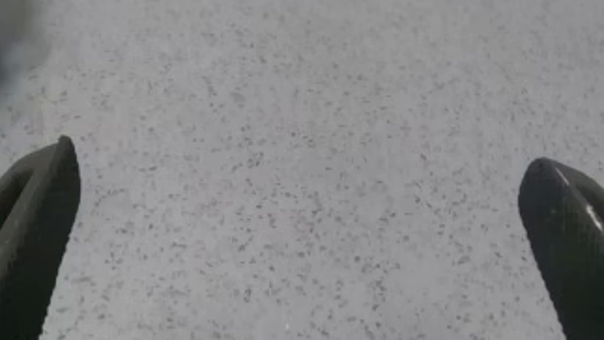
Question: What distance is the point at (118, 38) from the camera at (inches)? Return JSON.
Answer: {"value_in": 17.1}

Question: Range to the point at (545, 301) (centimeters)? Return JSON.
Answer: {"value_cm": 30.4}

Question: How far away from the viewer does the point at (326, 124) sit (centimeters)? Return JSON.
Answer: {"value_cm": 38.6}

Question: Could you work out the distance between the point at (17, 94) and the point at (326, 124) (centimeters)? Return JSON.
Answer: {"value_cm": 20.0}

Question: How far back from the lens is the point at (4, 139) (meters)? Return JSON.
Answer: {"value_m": 0.348}

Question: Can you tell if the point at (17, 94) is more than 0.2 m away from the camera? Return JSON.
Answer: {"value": true}

